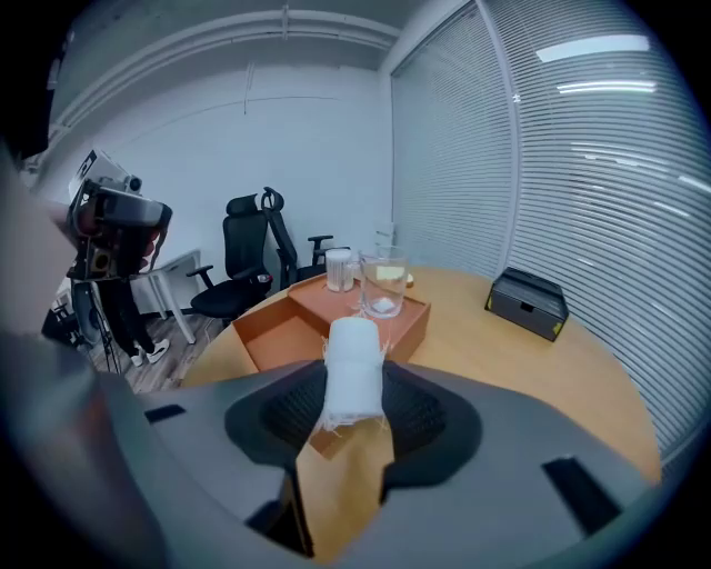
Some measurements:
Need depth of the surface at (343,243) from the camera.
Looks like 1733 mm.
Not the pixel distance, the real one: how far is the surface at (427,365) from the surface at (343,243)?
My estimate is 1593 mm.
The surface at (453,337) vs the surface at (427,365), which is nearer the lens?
The surface at (427,365) sits closer.
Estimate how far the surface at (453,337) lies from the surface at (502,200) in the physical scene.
715 mm
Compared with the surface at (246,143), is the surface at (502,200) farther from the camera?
nope
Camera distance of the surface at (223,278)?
Close to 1482 mm.
